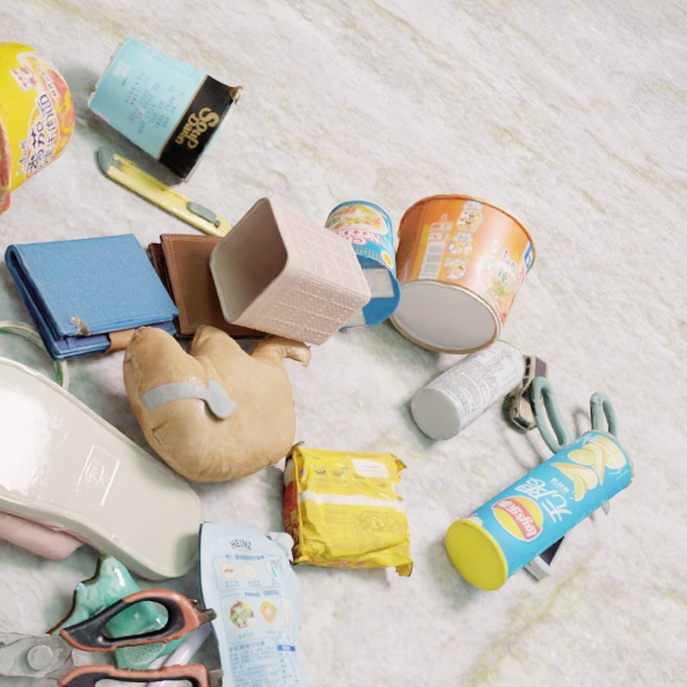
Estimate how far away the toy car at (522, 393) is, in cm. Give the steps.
Edge pixels: (531, 355), (516, 429)
True size: about 8.3 cm
Size in the image = sqrt((531 - 516)^2 + (429 - 355)^2) = 76 px
Focal length: about 1060 px
Distance from the camera = focal length * true size / size in the image = 1060 * 8.3 / 76 = 115.8 cm
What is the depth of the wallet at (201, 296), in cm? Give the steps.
Edge pixels: (187, 234), (238, 339)
True size: about 10.8 cm
Size in the image = sqrt((238 - 187)^2 + (339 - 234)^2) = 117 px
Distance from the camera = focal length * true size / size in the image = 1060 * 10.8 / 117 = 97.8 cm
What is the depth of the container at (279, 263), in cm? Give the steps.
Edge pixels: (217, 242), (349, 319)
True size: about 13.7 cm
Size in the image = sqrt((349 - 217)^2 + (319 - 242)^2) = 153 px
Distance from the camera = focal length * true size / size in the image = 1060 * 13.7 / 153 = 94.9 cm
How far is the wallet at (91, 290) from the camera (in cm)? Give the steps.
Edge pixels: (21, 299), (172, 299)
True size: about 12.6 cm
Size in the image = 172 - 21 = 151 px
Distance from the camera = focal length * true size / size in the image = 1060 * 12.6 / 151 = 88.5 cm
